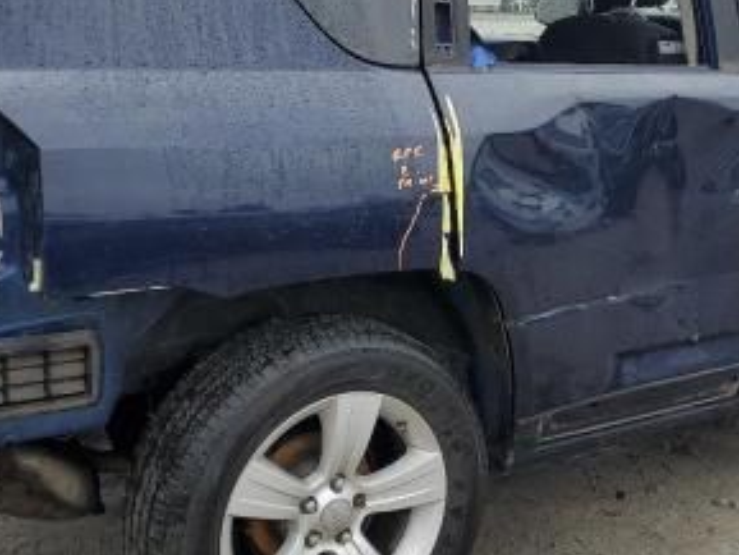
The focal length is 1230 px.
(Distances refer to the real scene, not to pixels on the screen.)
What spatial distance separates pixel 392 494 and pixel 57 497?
0.70 m

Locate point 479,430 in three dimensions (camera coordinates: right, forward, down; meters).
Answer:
(0.25, 2.76, 0.34)

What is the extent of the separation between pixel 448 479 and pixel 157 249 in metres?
0.87

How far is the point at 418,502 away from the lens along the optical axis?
2.71 m

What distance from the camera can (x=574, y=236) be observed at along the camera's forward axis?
110 inches

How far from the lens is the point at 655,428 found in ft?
10.3

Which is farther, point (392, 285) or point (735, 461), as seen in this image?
point (735, 461)

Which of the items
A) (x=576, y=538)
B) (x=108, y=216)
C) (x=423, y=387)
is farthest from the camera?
(x=576, y=538)

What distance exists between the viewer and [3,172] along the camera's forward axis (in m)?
2.22

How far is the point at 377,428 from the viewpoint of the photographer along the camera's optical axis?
273cm

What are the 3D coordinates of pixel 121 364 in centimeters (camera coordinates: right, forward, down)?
(-47, 238, 16)

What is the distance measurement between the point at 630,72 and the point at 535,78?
306 millimetres

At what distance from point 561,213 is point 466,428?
0.53 metres

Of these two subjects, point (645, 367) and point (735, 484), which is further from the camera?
point (735, 484)

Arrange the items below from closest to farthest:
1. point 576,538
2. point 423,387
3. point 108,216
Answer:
point 108,216 → point 423,387 → point 576,538

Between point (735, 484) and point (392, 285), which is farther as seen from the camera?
point (735, 484)

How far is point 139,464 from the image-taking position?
249 centimetres

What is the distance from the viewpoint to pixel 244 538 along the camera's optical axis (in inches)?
106

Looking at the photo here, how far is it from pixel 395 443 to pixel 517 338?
367mm

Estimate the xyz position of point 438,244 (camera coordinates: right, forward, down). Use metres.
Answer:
(0.15, 2.60, -0.07)

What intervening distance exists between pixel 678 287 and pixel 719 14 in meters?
0.72

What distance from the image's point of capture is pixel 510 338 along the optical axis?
2.80m

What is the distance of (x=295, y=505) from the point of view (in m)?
2.58
